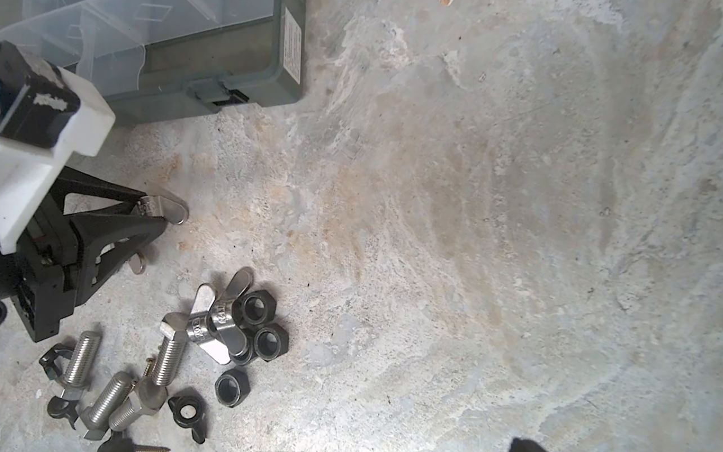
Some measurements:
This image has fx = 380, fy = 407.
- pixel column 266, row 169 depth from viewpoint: 0.268 meters
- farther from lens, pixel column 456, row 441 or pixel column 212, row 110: Pixel column 212, row 110
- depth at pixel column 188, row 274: 0.278 meters
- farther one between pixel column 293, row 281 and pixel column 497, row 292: Pixel column 293, row 281
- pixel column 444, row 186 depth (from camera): 0.234 meters
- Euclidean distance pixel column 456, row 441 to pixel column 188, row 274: 0.213 meters
